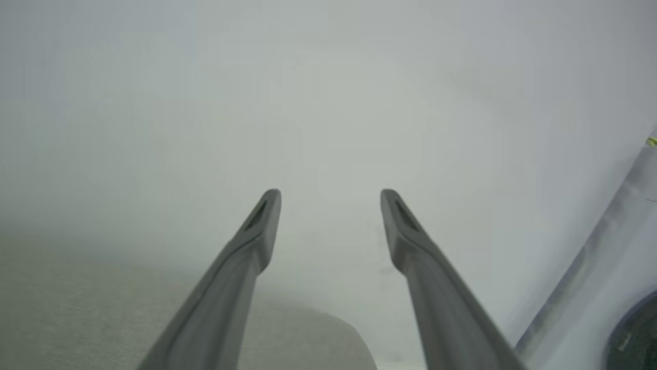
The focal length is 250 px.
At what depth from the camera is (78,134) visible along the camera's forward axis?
44.8 cm

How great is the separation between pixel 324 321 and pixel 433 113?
0.446m

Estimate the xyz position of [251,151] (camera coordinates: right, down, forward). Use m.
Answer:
(-0.146, -0.061, 0.491)

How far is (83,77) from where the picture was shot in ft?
1.392

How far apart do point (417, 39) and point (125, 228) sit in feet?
2.263

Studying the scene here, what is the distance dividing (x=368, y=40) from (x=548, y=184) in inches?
21.62

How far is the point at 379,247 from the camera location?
0.584 meters

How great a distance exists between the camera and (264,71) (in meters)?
0.457

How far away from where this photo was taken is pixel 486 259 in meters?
0.633

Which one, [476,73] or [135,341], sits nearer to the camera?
[135,341]

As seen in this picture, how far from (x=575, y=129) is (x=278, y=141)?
66.5 centimetres

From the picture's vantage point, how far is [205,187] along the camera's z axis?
1.637ft

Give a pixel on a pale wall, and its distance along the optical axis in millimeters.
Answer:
(329, 77), 473 millimeters

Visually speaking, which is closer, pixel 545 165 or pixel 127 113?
pixel 127 113

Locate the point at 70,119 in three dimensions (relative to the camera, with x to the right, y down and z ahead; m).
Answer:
(-0.469, -0.116, 0.439)

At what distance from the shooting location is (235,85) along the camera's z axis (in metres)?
0.457

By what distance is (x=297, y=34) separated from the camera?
1.469ft

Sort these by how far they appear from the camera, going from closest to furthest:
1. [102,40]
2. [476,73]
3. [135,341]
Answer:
[135,341]
[102,40]
[476,73]
